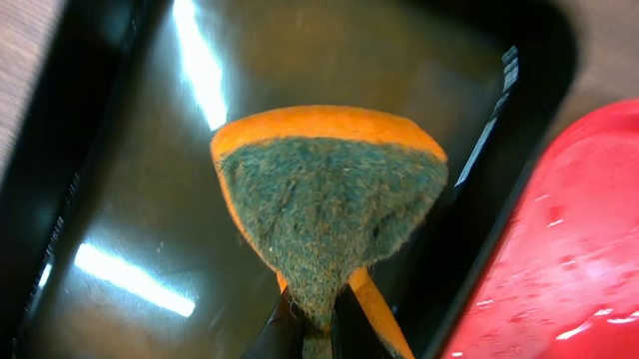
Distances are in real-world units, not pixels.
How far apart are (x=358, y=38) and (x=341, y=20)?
1.2 centimetres

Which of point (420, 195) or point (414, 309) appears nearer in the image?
point (420, 195)

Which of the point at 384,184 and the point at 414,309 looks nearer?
the point at 384,184

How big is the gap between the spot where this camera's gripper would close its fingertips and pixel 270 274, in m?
0.080

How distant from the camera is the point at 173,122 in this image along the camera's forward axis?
0.530ft

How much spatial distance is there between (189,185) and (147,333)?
0.277 feet

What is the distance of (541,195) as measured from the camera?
0.166 m

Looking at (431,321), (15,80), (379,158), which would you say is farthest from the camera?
(15,80)

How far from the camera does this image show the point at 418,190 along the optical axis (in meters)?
0.081

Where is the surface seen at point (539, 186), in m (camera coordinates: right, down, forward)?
(0.112, 0.003, 0.165)

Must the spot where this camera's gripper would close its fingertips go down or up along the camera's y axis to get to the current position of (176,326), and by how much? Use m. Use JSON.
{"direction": "down", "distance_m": 0.045}

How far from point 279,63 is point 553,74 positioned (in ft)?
0.392

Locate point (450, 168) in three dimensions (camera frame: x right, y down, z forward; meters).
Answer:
(0.066, -0.006, 0.163)

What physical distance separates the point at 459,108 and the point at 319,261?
0.121 m

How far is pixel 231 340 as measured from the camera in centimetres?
17.3

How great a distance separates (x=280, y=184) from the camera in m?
0.077

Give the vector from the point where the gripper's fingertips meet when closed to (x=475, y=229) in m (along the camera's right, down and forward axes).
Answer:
(0.068, -0.012, 0.045)

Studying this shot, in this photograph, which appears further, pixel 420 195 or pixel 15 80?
pixel 15 80

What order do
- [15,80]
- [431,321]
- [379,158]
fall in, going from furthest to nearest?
[15,80] > [431,321] > [379,158]

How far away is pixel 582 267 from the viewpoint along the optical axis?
0.171 m

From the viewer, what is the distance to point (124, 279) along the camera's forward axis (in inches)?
6.69

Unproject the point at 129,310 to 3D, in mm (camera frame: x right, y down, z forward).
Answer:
(-102, 70, 172)

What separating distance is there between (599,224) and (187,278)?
0.717 ft

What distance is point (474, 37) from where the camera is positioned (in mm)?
155

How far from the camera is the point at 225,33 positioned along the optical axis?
0.514 feet

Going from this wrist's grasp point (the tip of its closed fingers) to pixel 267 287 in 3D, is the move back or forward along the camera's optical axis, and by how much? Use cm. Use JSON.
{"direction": "forward", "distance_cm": 7.5}

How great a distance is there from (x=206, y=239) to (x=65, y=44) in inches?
4.07
